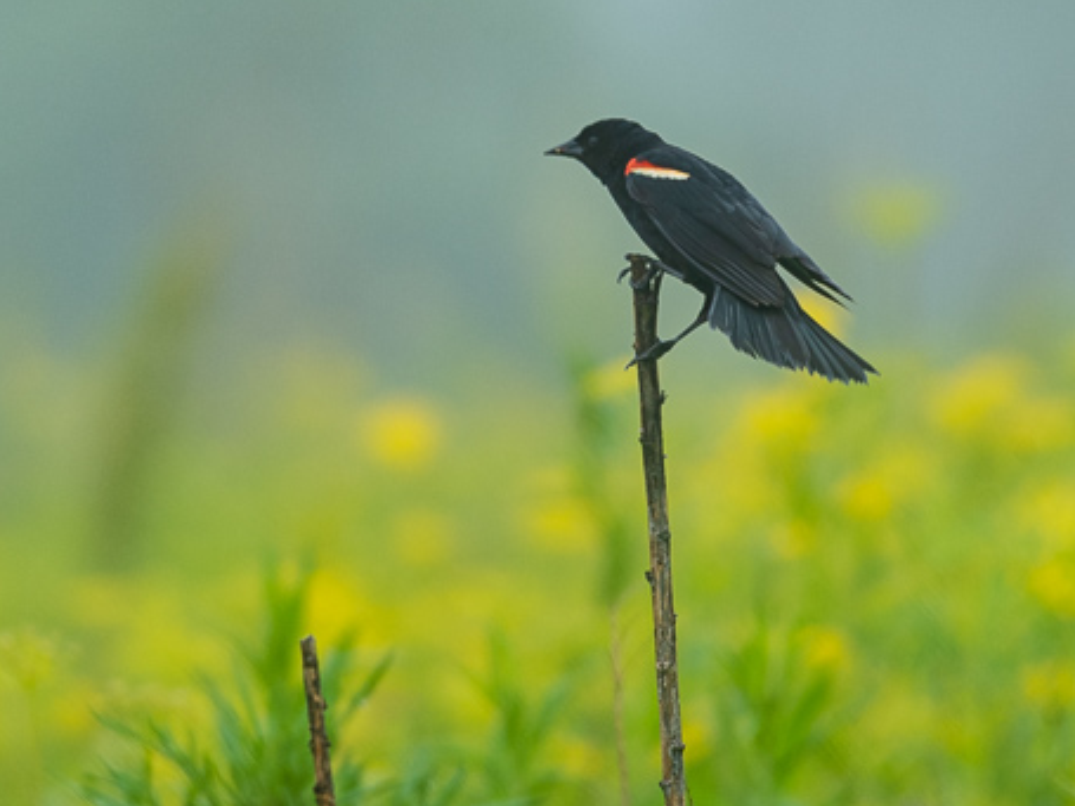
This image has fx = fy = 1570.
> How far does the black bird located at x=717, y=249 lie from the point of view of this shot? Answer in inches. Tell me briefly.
In camera coordinates, the black bird located at x=717, y=249 has a depth of 36.4 in.
